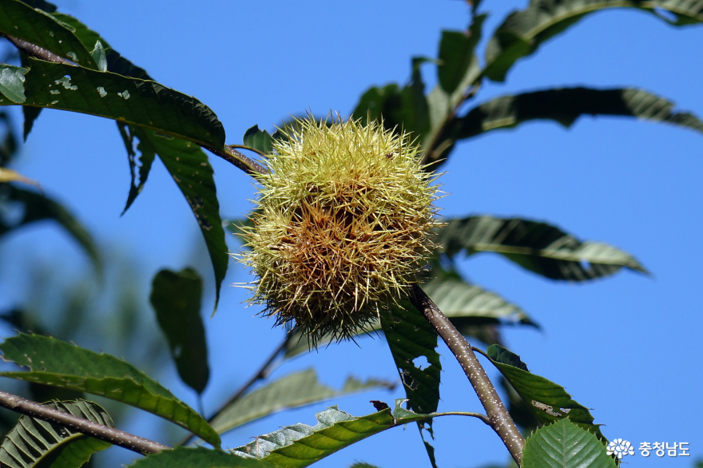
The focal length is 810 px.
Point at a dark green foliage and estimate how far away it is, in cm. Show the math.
Pixel: (183, 323)
Edge pixels: (168, 270), (199, 393)
Size in the image = sqrt((199 - 168)**2 + (393 - 270)**2) = 127 px
Physical size ~ 5.2 cm
Depth = focal length * physical size / size in the image = 810 * 5.2 / 127 = 33.2 cm
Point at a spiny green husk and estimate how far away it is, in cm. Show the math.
Pixel: (339, 227)
Edge pixels: (303, 332), (374, 123)
Size in the image = sqrt((374 - 303)**2 + (332 - 123)**2) = 221 px
Physical size ~ 6.5 cm
Depth = focal length * physical size / size in the image = 810 * 6.5 / 221 = 23.8 cm
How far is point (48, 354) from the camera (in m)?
0.20
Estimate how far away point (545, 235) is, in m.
0.39
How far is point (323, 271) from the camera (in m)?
0.23
